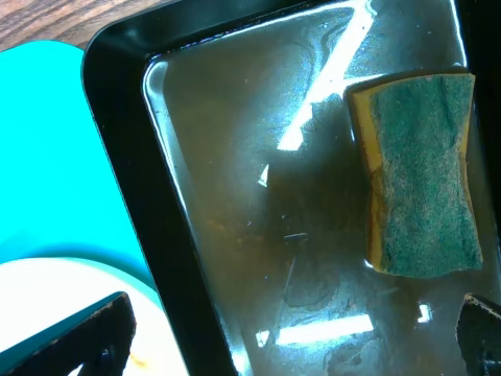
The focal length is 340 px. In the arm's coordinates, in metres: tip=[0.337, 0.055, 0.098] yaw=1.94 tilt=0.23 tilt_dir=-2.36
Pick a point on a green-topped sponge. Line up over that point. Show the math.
Green-topped sponge: at (409, 111)
Going straight down, the gripper lands at: (312, 209)
Offset right in the picture: about 0.044 m
Offset up in the picture: about 0.055 m
Picture right, in the arm's axes = (cos(yaw), sin(yaw)) = (cos(1.94), sin(1.94)) = (-0.361, 0.933)
Picture up, in the arm's axes = (-sin(yaw), cos(yaw)) = (-0.933, -0.361)
Move = offset right * picture right + offset up * picture up = 0.044 * (-0.361, 0.933) + 0.055 * (-0.933, -0.361) = (-0.067, 0.021) m
Goal = tip + move = (0.337, 0.055) + (-0.067, 0.021) = (0.270, 0.076) m
Length of the move = sqrt((-0.067)^2 + 0.021^2) = 0.070 m
Lined up before moving (within 0.02 m)? 0.070 >= 0.02, so no
